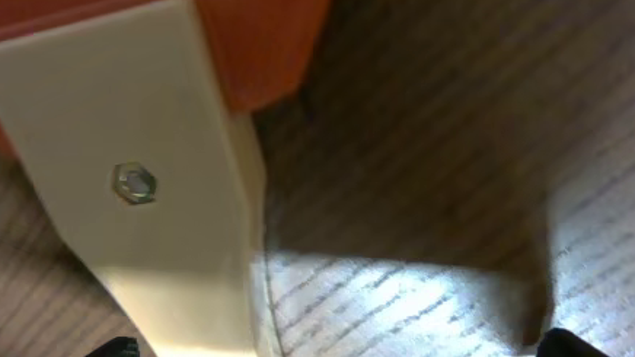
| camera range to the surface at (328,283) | 10 cm. |
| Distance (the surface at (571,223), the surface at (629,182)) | 1 cm. |
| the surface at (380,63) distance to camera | 8 cm. |
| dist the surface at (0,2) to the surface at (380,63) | 6 cm. |
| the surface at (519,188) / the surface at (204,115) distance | 6 cm. |
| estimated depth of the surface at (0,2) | 7 cm. |
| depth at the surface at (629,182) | 8 cm. |
